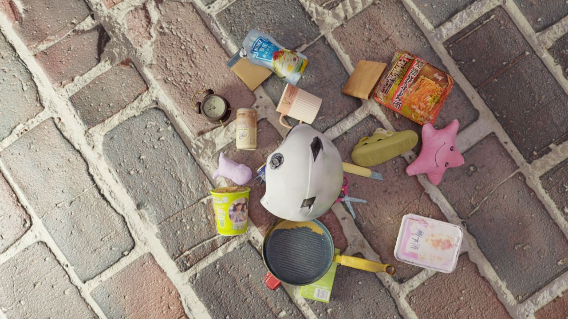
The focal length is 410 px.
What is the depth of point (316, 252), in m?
1.059
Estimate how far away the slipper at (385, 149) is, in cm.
115.4
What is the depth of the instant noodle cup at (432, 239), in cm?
114.8
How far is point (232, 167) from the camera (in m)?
1.145
